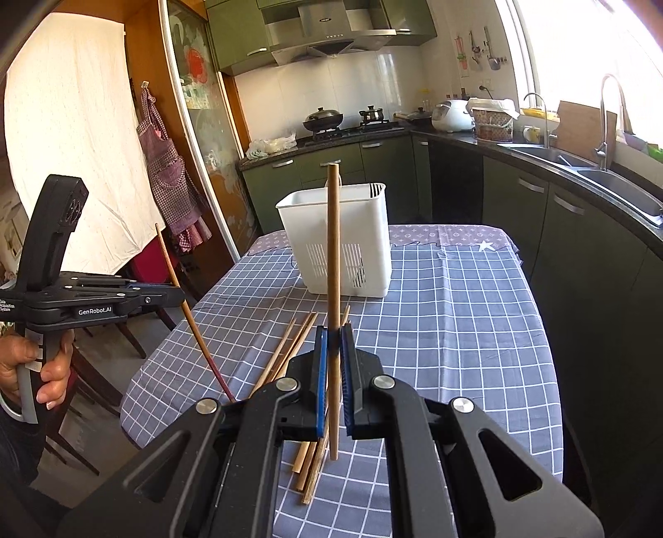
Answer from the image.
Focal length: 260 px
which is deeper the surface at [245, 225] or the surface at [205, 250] surface at [245, 225]
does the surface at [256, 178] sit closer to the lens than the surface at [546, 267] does no
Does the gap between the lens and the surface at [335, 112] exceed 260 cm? no
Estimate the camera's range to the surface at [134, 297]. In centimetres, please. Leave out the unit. 15
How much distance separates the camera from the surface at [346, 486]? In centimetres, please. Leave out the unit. 17
